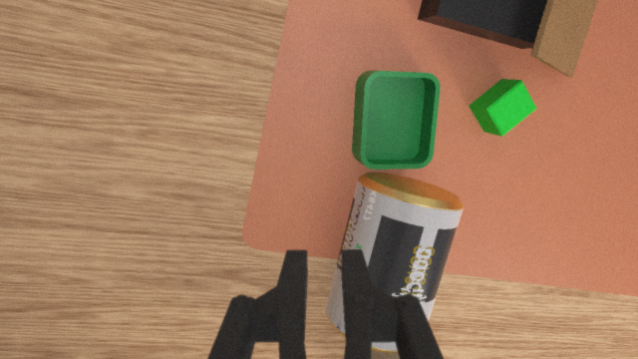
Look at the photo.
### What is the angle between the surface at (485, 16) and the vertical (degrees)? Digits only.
90

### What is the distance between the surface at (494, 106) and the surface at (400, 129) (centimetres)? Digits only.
6.9

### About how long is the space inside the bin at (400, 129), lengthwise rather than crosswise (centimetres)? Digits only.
6.1

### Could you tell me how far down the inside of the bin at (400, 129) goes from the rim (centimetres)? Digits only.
1.7

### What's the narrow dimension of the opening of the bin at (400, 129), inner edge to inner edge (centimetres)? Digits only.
4.9

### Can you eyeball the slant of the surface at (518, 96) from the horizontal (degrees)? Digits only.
0

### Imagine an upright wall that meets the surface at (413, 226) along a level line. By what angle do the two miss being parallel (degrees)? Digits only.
74

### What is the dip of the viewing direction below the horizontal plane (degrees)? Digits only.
70

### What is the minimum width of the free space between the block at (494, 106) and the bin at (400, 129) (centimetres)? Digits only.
3.5

